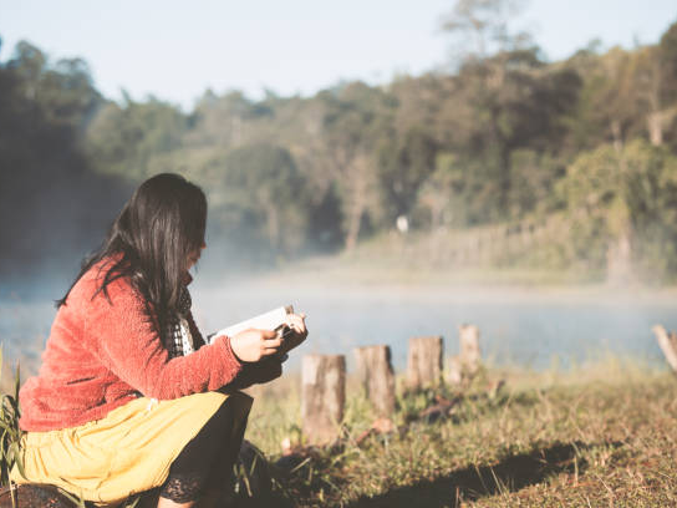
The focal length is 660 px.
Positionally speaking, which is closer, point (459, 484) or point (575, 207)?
point (459, 484)

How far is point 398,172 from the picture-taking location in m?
28.8

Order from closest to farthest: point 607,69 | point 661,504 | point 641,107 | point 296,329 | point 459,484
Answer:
point 296,329
point 661,504
point 459,484
point 641,107
point 607,69

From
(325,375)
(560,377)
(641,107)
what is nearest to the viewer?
(325,375)

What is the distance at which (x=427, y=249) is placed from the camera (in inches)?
976

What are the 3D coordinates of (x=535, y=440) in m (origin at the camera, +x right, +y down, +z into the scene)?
(0.83, 0.78, 2.80)

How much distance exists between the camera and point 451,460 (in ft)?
8.68

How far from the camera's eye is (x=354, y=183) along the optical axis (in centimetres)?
3170

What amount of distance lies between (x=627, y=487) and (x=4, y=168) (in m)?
30.3

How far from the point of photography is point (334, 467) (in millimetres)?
2676

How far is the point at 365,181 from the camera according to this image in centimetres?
3053

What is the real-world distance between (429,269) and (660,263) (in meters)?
7.32

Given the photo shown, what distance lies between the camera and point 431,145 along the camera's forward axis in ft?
92.8

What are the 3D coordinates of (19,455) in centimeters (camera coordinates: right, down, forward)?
(-76, 48, 157)

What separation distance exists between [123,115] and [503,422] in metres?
39.5

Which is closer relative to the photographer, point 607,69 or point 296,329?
point 296,329

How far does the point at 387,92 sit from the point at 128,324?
38.3 metres

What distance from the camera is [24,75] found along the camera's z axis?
30.3 m

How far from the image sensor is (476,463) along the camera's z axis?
256 cm

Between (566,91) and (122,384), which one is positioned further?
(566,91)

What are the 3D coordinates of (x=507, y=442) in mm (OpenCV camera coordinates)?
(697, 779, 2749)

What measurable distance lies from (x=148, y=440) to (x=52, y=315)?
33.4 ft

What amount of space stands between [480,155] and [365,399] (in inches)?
964
